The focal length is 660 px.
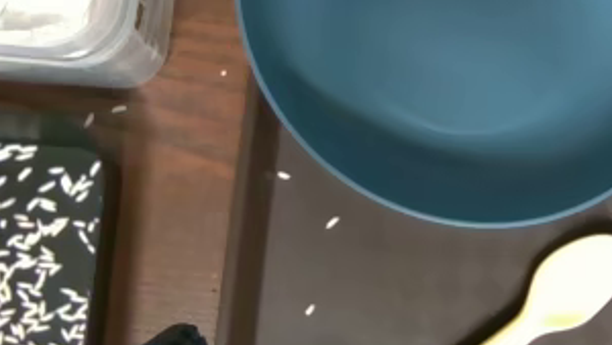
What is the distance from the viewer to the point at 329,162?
256mm

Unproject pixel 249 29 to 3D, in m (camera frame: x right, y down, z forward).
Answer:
(-0.021, -0.055, 0.260)

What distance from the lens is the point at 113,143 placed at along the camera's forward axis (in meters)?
0.309

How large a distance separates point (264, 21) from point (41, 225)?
0.425ft

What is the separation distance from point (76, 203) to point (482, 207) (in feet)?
0.566

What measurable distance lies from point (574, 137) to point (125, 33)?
0.192m

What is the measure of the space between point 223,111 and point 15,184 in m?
0.091

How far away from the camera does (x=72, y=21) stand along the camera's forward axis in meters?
0.292

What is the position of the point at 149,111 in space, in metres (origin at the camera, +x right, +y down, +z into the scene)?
(-0.067, -0.028, 0.310)

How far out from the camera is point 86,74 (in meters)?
0.287

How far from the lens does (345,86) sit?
11.64 inches

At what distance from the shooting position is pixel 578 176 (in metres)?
0.268

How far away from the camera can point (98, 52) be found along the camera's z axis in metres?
0.230

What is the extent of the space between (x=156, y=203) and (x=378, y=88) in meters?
0.109

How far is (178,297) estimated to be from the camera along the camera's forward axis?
304mm

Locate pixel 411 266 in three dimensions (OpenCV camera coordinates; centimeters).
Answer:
(4.8, 4.2, 29.9)

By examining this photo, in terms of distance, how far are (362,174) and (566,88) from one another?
0.113 m

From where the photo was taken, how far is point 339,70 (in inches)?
11.66
